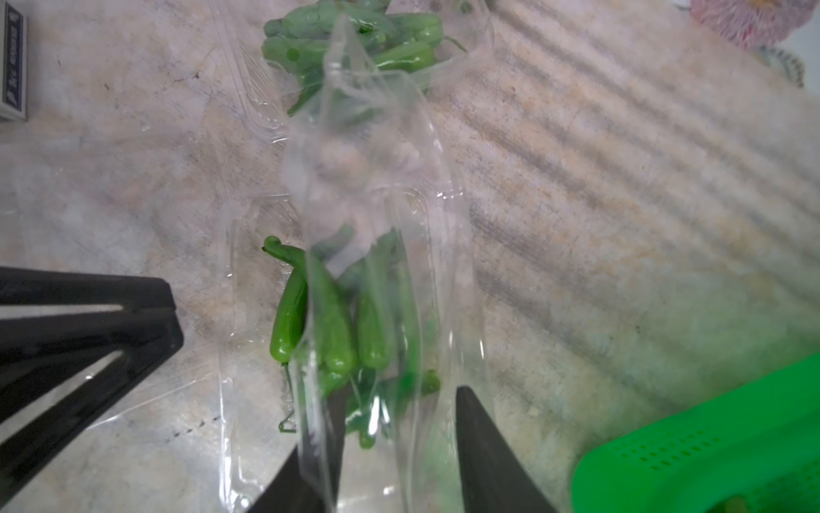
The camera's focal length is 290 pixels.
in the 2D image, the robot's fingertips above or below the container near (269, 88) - below
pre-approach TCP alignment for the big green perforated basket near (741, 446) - right 0.198 m and down 0.084 m
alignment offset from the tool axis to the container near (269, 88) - left 0.114 m and up 0.090 m
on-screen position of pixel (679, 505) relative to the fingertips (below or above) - below
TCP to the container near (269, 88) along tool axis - 0.212 m
